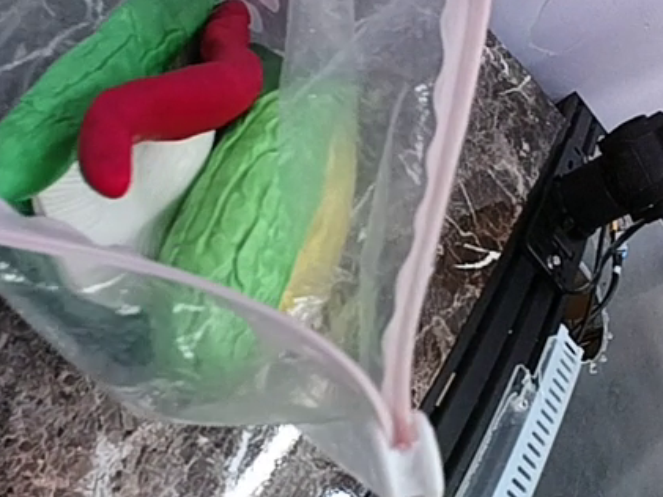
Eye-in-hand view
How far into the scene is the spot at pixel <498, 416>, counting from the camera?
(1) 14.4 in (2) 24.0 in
(1) 14.4 in

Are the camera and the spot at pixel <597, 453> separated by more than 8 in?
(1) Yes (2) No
(1) Yes

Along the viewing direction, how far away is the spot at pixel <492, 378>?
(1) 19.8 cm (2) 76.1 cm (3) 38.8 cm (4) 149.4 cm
(3) 38.8 cm

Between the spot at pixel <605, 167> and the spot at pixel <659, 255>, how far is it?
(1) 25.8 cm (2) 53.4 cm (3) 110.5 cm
(1) 25.8 cm

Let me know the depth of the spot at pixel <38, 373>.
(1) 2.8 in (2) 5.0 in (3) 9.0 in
(3) 9.0 in

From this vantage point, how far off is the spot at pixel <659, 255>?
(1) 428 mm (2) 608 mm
(2) 608 mm

